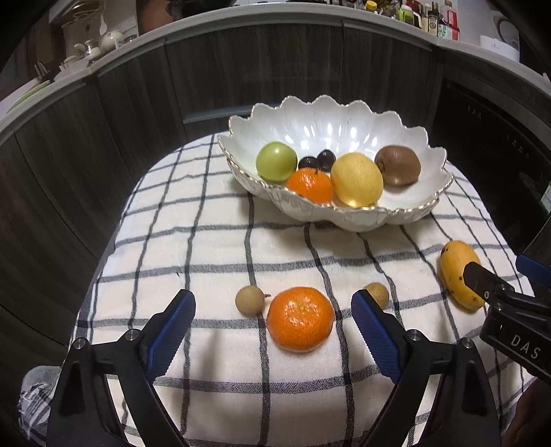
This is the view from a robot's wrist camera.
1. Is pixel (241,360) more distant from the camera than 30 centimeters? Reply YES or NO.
NO
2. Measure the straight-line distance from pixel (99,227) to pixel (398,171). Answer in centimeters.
100.2 centimeters
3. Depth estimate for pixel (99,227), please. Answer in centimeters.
67.9 centimeters
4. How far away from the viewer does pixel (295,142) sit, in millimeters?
315 millimeters
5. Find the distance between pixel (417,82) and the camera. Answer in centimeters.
49.1 centimeters
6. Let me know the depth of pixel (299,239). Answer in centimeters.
20.5 centimeters
